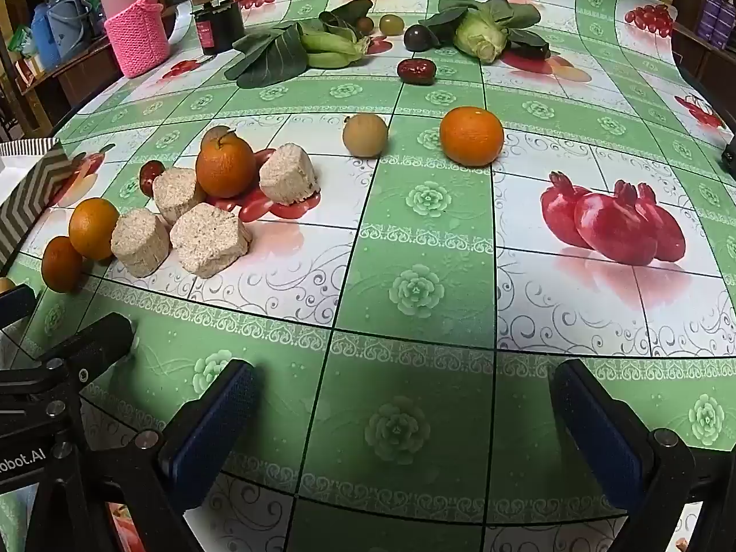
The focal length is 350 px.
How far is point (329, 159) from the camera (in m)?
0.179
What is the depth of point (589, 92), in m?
0.242
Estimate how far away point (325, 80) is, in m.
0.242
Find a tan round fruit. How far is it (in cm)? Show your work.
Position in the image: (364, 134)
Edges: (342, 136), (388, 136)
Size in pixels = 388 − 342 = 46 px
Real size ≈ 2.3 cm
Depth = focal length × real size / size in pixels = 350 × 2.3 / 46 = 17.5 cm
